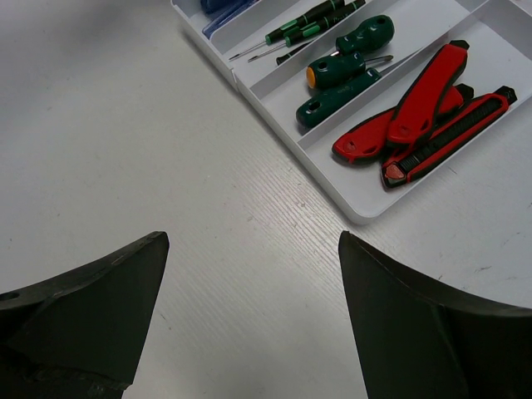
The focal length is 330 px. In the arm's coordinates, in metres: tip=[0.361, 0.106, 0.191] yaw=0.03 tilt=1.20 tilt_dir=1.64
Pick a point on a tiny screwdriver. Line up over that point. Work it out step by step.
Tiny screwdriver: at (293, 25)
Where the gripper would land: (279, 276)
Offset right in the image ≈ 0.019 m
Offset up in the image ≈ 0.281 m
Image right, in the arm's axes = (cos(yaw), sin(yaw)) = (cos(0.03), sin(0.03)) = (1.000, 0.030)
Image up, in the arm's axes = (-sin(yaw), cos(yaw)) = (-0.030, 1.000)
Move = offset right × image right + offset up × image up = 0.019 × (1.000, 0.030) + 0.281 × (-0.030, 1.000) = (0.011, 0.282) m
New position = tip + move = (0.361, 0.106) + (0.011, 0.282) = (0.372, 0.388) m
Length of the move = √(0.011² + 0.282²) = 0.282 m
Lined up already (within 0.02 m)? 0.282 ≥ 0.02, so no
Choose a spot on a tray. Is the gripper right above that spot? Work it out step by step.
Tray: at (495, 27)
Where the gripper would land: (279, 276)
Offset right in the image ≈ 0.239 m
Offset up in the image ≈ 0.261 m
Image right, in the arm's axes = (cos(yaw), sin(yaw)) = (cos(0.03), sin(0.03)) = (1.000, 0.030)
Image up, in the arm's axes = (-sin(yaw), cos(yaw)) = (-0.030, 1.000)
Move = offset right × image right + offset up × image up = 0.239 × (1.000, 0.030) + 0.261 × (-0.030, 1.000) = (0.231, 0.268) m
New position = tip + move = (0.361, 0.106) + (0.231, 0.268) = (0.592, 0.374) m
Length of the move = √(0.231² + 0.268²) = 0.354 m
Lined up (within 0.02 m)? 0.354 ≥ 0.02, so no
